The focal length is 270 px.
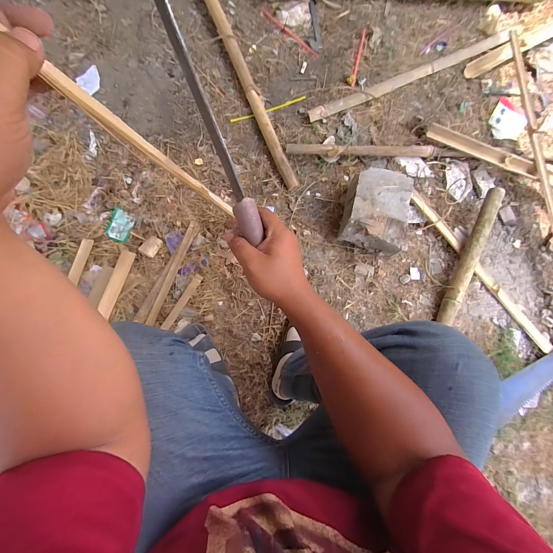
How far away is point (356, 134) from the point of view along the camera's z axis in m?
0.78

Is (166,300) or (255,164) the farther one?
(255,164)

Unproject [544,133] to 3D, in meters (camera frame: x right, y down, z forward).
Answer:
(0.830, -0.443, 0.832)

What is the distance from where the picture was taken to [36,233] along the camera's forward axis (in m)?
0.69

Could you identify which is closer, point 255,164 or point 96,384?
point 96,384

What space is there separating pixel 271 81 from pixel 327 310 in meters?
0.78

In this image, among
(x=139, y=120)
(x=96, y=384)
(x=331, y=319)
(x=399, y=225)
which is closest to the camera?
(x=96, y=384)

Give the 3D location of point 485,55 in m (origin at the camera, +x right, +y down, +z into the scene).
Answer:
(0.634, -0.671, 0.814)

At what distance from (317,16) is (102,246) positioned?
0.92 m

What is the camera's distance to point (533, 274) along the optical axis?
77.0cm

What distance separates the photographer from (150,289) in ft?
2.37

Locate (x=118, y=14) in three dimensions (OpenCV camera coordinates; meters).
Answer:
(-0.449, -0.747, 0.765)

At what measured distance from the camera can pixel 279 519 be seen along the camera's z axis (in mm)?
256

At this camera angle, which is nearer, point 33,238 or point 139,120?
point 33,238

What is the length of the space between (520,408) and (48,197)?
4.459 feet

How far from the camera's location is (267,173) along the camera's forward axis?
77.8cm

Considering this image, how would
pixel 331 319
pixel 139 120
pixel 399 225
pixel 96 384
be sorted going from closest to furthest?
1. pixel 96 384
2. pixel 331 319
3. pixel 399 225
4. pixel 139 120

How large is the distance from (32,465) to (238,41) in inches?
40.35

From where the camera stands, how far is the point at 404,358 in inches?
13.82

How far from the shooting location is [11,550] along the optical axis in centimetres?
15.9

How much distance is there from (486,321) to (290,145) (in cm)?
71.2

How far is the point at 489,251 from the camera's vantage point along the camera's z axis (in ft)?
2.50

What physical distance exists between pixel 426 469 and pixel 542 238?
864mm
